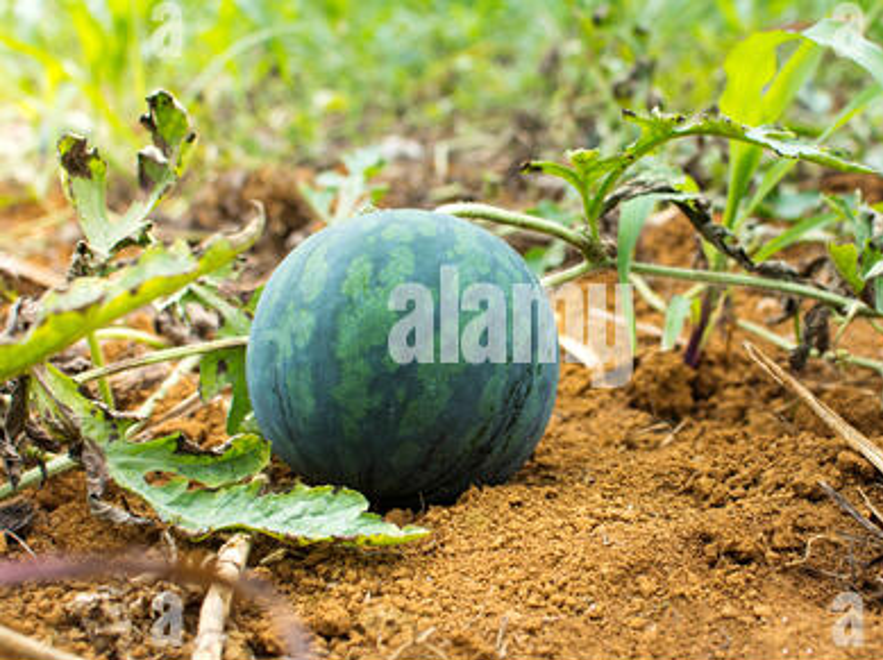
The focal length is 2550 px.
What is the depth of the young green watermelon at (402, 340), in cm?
129.9
